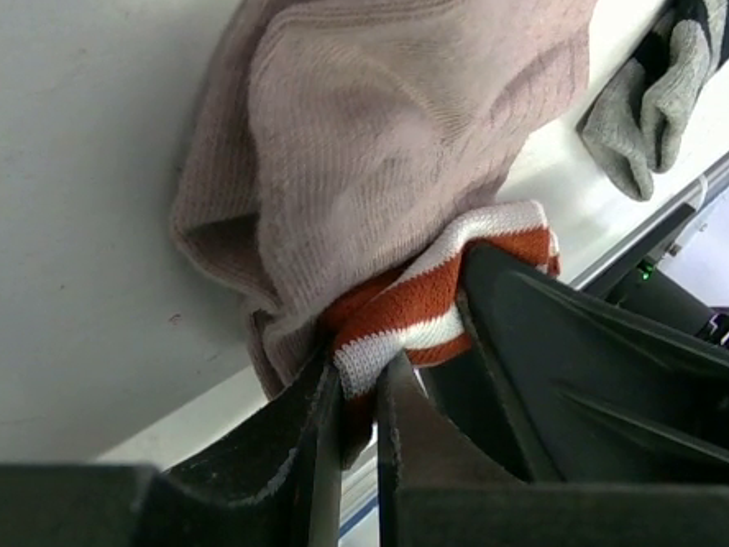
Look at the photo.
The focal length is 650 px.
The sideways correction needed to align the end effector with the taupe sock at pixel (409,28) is 0.9 cm to the right.
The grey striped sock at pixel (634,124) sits 12.0 cm from the gripper's fingertips.
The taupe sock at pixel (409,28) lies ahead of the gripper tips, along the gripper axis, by 0.8 cm.
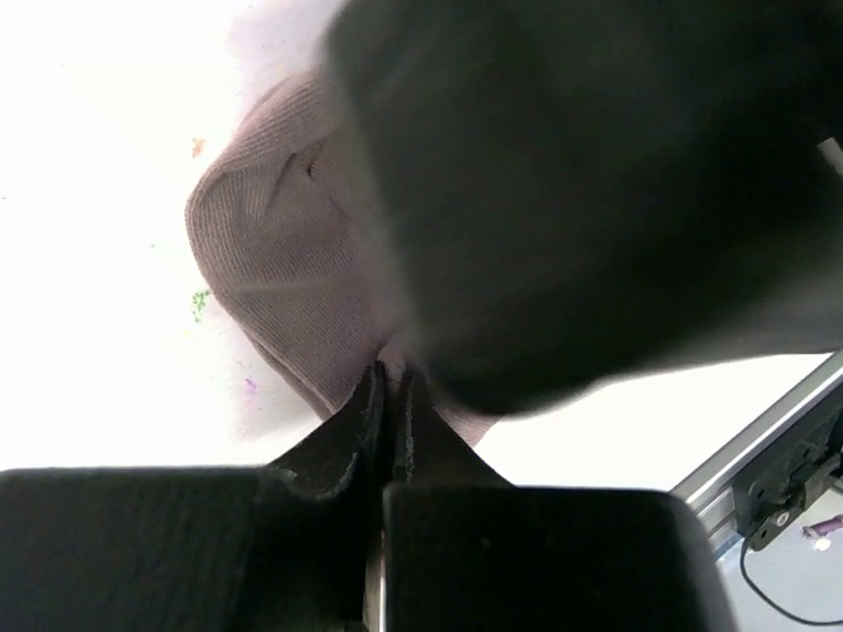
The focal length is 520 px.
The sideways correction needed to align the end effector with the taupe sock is 2.9 cm to the left.
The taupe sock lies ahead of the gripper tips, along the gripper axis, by 1.7 cm.
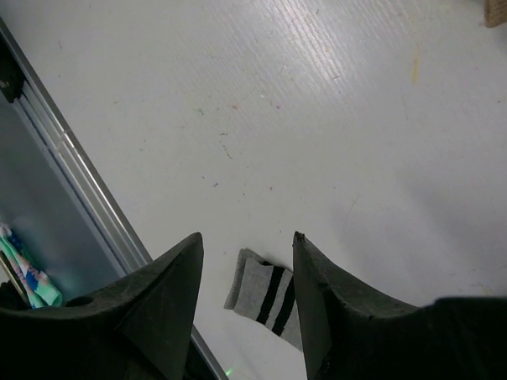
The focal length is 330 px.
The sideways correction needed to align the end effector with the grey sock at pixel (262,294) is 0.8 cm to the right.
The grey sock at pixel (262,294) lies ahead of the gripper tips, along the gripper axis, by 4.8 cm.
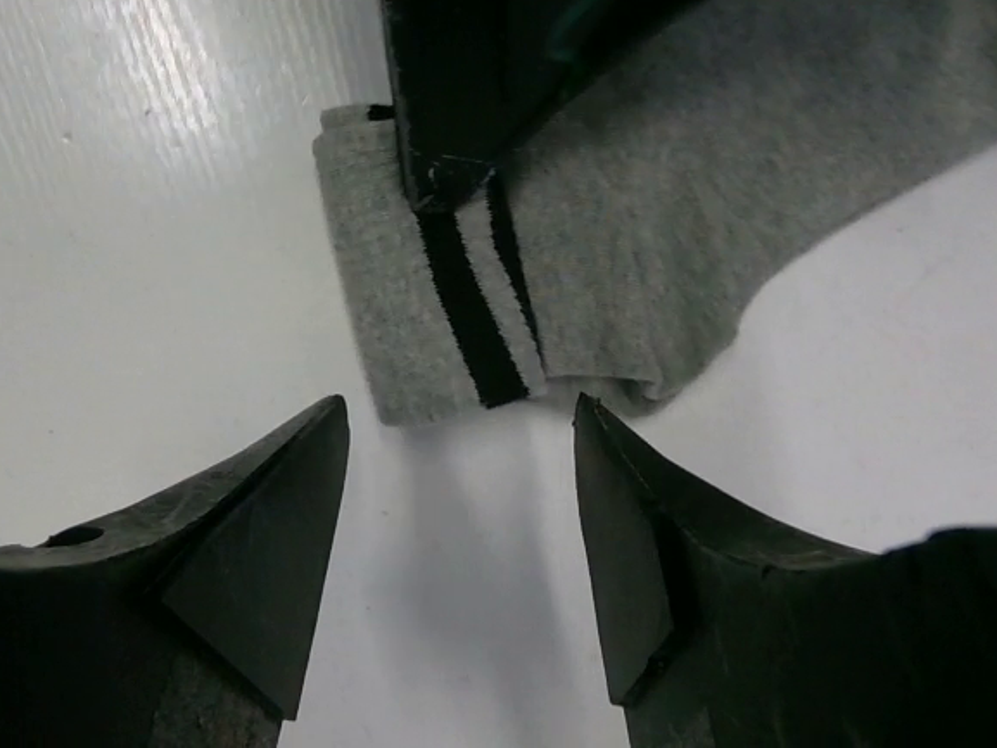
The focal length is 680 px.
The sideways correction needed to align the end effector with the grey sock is 11.3 cm to the right.
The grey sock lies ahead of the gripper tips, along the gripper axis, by 10.4 cm.
